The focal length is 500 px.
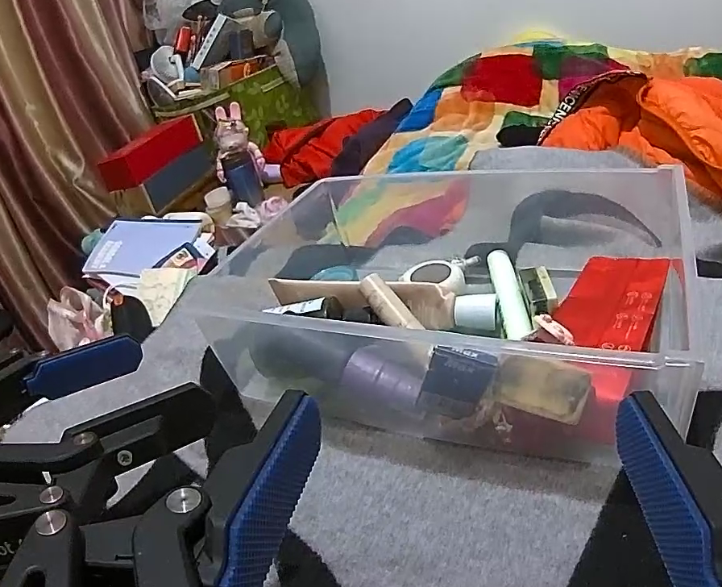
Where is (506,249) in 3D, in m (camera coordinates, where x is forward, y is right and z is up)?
(0.322, 0.097, 0.029)

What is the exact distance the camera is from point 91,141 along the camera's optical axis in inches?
67.40

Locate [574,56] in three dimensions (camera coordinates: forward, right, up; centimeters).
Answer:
(79.9, 38.7, 45.0)

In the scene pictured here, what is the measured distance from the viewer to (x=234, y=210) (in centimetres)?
125.7

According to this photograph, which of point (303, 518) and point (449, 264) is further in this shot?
point (449, 264)

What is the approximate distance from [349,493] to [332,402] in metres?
0.050

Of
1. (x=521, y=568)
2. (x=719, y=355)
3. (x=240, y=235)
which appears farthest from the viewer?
(x=240, y=235)

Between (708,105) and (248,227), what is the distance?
97.2cm

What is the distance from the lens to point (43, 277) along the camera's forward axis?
168.4 centimetres

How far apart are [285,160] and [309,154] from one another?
76 millimetres

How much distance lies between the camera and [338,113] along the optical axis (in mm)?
2080

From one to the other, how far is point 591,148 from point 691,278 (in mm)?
393

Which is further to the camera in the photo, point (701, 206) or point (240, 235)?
point (240, 235)

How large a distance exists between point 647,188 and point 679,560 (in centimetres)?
24.3

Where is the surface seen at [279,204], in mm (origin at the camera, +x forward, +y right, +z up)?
(1207, -206, 215)

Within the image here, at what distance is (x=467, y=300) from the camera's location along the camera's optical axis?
0.917 feet

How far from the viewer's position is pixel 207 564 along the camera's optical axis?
2.76 inches

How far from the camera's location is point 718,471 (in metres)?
0.070

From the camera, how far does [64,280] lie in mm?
1737

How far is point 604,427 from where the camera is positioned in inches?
6.79

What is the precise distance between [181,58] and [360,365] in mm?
2133

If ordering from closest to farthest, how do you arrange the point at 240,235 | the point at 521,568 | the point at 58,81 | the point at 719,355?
1. the point at 521,568
2. the point at 719,355
3. the point at 240,235
4. the point at 58,81

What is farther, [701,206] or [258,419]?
[701,206]
